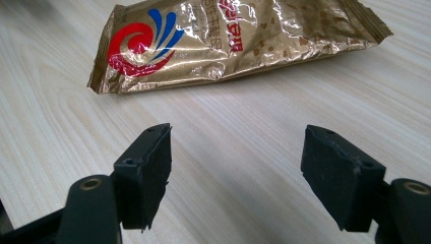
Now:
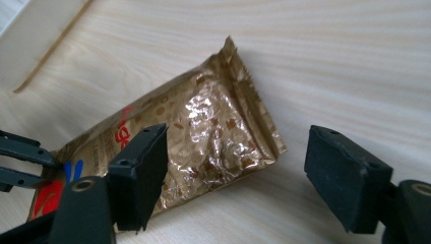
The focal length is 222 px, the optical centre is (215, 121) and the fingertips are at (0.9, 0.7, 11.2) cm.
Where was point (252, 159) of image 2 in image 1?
[358, 40]
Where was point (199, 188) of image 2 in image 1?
[304, 54]
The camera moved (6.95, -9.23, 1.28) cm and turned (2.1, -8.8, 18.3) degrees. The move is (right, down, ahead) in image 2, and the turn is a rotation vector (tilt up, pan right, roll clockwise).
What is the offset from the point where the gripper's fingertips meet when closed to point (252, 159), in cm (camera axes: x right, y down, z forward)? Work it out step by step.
Same point in image 1: (358, 40)
Lens distortion: small
Corrected for the turn = (358, 40) rotated by (-2.1, 8.8, -18.3) degrees = (372, -9)
Disparity in y = -9 - 159 = -168 px
Pixels from centre = -9 - 121 = -130 px
Depth = (focal length * move down - pixels from centre * move ahead) / disparity = (222 * (-9.23) - (-130) * 1.28) / (-168) = (-2049.06 - (-166.4)) / (-168) = -1882.66 / (-168) = 11.2 cm
Right of the camera = (x - centre x) * depth / focal length = (252 - 215) * 11.2 / 222 = 1.9 cm
Down from the camera = (y - centre y) * depth / focal length = (159 - 121) * 11.2 / 222 = 1.9 cm
Offset = (right, down, depth) - fingertips = (1.9, 1.9, 11.2) - (0.9, 0.7, 11.2) = (1.0, 1.2, 0.0) cm
Would the fingertips close on that exact spot? maybe
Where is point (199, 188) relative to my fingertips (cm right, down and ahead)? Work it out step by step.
Same point in image 1: (304, 54)
Lens distortion: small
Corrected for the turn = (304, 54) rotated by (-2.1, 8.8, -18.3) degrees = (318, 27)
Disparity in y = 27 - 188 = -161 px
Pixels from centre = 27 - 121 = -94 px
Depth = (focal length * move down - pixels from centre * move ahead) / disparity = (222 * (-9.23) - (-94) * 1.28) / (-161) = (-2049.06 - (-120.32)) / (-161) = -1928.74 / (-161) = 12.0 cm
Right of the camera = (x - centre x) * depth / focal length = (199 - 215) * 12.0 / 222 = -0.9 cm
Down from the camera = (y - centre y) * depth / focal length = (188 - 121) * 12.0 / 222 = 3.6 cm
Offset = (right, down, depth) - fingertips = (-0.9, 3.6, 12.0) - (0.9, 0.7, 11.2) = (-1.8, 2.9, 0.8) cm
Would the fingertips close on that exact spot? no
